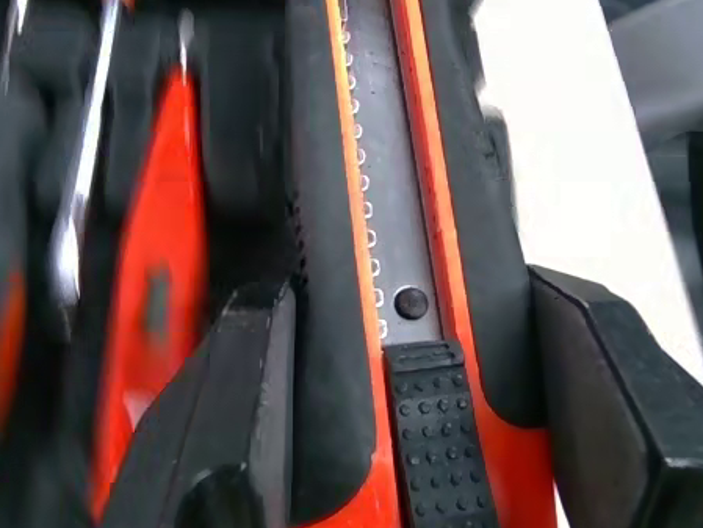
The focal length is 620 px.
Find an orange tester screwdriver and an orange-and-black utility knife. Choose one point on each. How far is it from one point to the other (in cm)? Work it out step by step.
Orange tester screwdriver: pixel (160, 303), depth ≈ 12.8 cm
Orange-and-black utility knife: pixel (425, 492), depth ≈ 7.9 cm
Gap across the image ≈ 5.4 cm
Depth gap = 12.8 - 7.9 = 4.9 cm
Distance = √(gap across the image² + depth gap²) = √(5.4² + 4.9²) = 7.3 cm
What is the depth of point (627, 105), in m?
0.194
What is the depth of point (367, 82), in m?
0.114
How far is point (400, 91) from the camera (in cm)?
11.3
